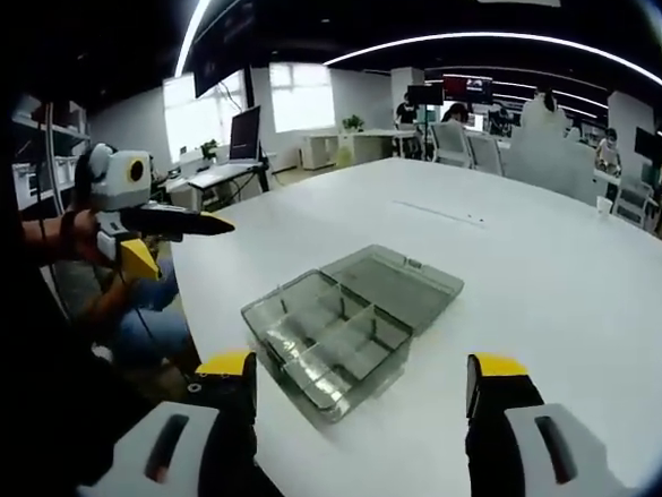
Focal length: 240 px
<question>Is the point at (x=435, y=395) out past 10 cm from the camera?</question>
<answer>Yes</answer>
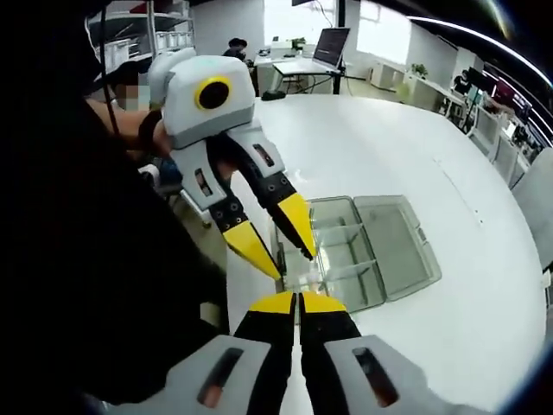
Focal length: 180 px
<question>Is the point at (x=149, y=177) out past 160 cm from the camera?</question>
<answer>No</answer>
